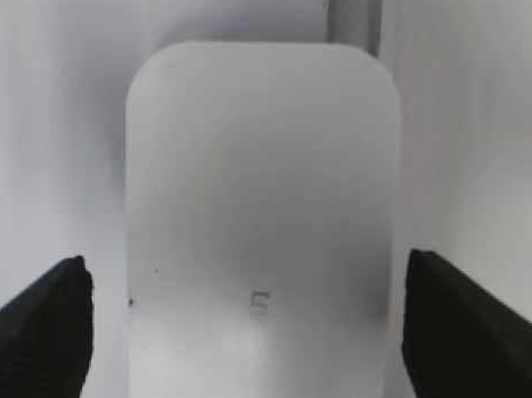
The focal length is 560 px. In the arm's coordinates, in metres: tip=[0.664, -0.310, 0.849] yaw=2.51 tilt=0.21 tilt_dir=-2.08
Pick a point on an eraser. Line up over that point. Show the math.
Eraser: pixel (261, 265)
Where the gripper would land: (247, 274)
Gap right in the image ~ 0.002 m
Gap up in the image ~ 0.002 m
Image right, in the arm's axes = (cos(yaw), sin(yaw)) = (cos(2.51), sin(2.51)) = (-0.807, 0.590)
Image up, in the arm's axes = (-sin(yaw), cos(yaw)) = (-0.590, -0.807)
Move = gap right * image right + gap up * image up = 0.002 * (-0.807, 0.590) + 0.002 * (-0.590, -0.807) = (-0.003, 0.000) m
New position = tip + move = (0.664, -0.310) + (-0.003, 0.000) = (0.661, -0.310) m
Distance to move = sqrt((-0.003)**2 + 0.000**2) = 0.003 m
Lined up before the move (within 0.02 m)? 0.003 < 0.02, so yes
